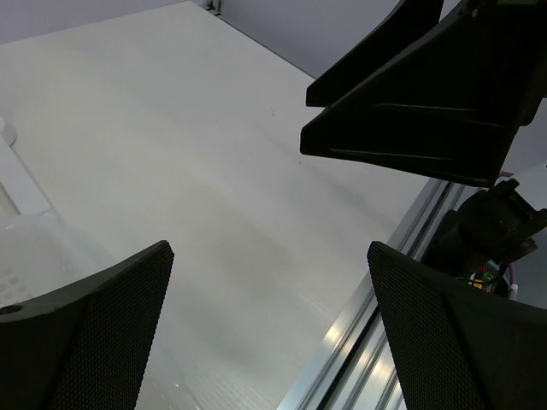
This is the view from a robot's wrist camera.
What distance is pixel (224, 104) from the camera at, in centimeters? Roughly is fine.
60 cm
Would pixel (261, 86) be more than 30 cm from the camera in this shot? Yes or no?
Yes
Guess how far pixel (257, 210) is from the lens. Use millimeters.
474 mm
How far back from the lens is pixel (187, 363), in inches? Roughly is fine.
13 in
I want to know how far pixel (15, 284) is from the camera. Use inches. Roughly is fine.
12 in
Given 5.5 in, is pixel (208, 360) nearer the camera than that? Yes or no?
No
